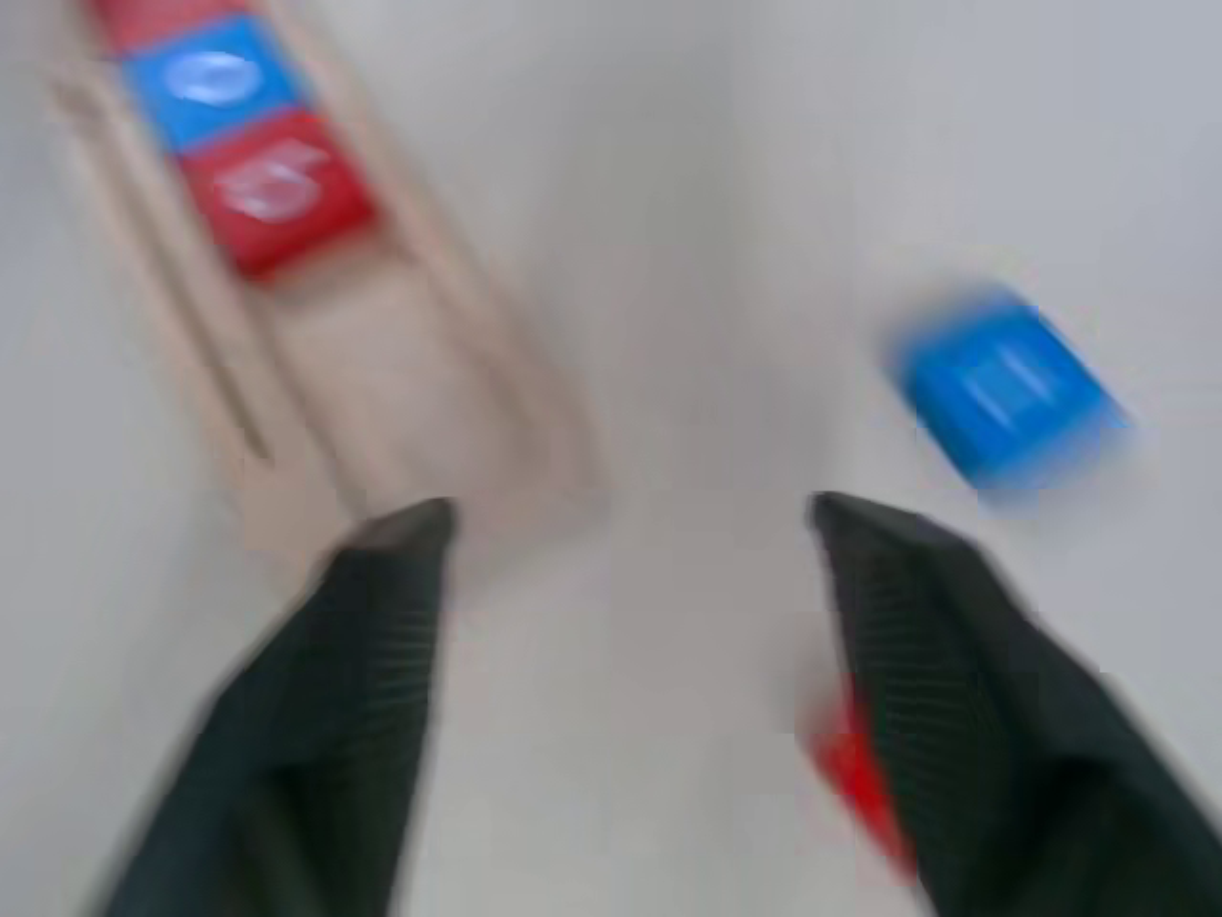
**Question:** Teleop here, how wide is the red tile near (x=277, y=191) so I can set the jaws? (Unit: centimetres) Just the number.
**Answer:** 2.9

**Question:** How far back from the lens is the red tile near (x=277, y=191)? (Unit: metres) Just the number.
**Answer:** 0.145

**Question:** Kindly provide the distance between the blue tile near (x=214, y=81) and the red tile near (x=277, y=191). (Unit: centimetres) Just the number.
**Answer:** 2.9

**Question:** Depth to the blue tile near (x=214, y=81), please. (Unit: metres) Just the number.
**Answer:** 0.150

